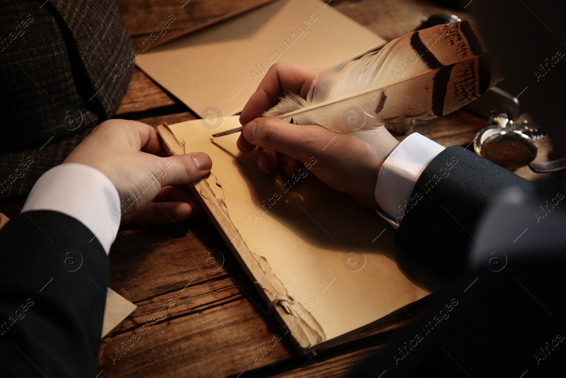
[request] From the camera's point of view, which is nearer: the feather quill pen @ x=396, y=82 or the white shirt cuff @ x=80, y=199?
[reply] the white shirt cuff
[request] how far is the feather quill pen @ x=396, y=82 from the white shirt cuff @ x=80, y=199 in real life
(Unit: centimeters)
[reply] 28.8 centimeters
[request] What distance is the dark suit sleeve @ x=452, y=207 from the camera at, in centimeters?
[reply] 42.5 centimeters
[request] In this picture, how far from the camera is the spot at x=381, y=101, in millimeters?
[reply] 453 millimeters
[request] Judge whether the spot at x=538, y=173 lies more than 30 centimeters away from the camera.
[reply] yes
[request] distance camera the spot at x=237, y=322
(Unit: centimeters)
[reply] 40.6 centimeters
